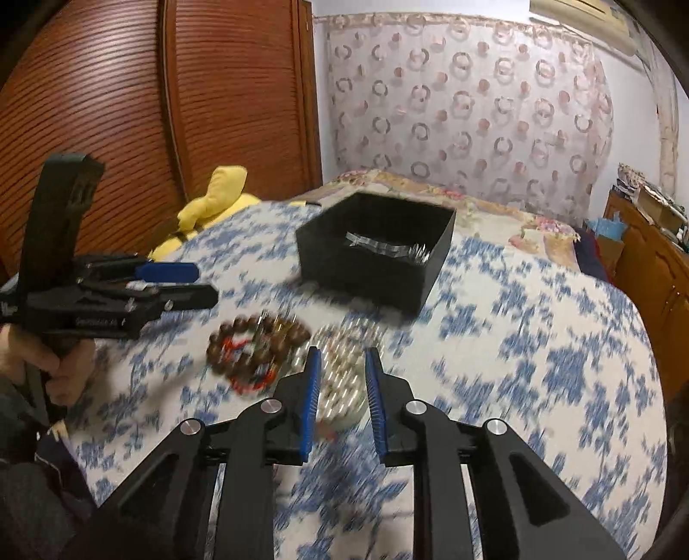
### So how far away from us is the patterned curtain located at (465,99) in this picture?
A) 0.96m
B) 2.02m
C) 1.39m
C) 1.39m

### So how far away from us is point (221,343) in this picture?
A) 0.65m
B) 1.15m
C) 0.36m
D) 0.21m
D) 0.21m

### So how far away from us is point (154,336) in this picture?
A) 0.22m
B) 0.45m
C) 0.05m
D) 0.11m
A) 0.22m

### So how far away from us is point (545,164) in this picture?
A) 2.10m
B) 1.34m
B) 1.34m

### So how far away from us is point (311,147) in this picture?
A) 0.64m
B) 2.76m
C) 1.33m
C) 1.33m

